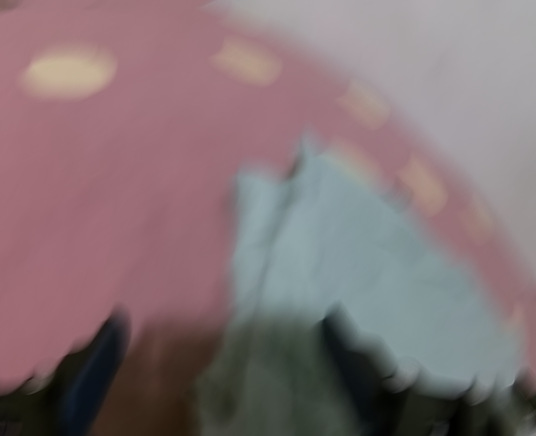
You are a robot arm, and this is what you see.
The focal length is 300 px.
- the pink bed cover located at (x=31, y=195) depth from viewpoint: 5 in.
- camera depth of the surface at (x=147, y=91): 10 in.
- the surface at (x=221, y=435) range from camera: 4 in.
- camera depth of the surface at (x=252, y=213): 8 in.
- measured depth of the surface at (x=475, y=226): 23 in.
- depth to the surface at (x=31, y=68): 8 in.
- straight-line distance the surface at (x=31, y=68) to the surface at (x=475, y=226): 34 in.
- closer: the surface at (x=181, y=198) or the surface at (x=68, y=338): The surface at (x=68, y=338).
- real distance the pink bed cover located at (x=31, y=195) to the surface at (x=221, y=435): 7 in.
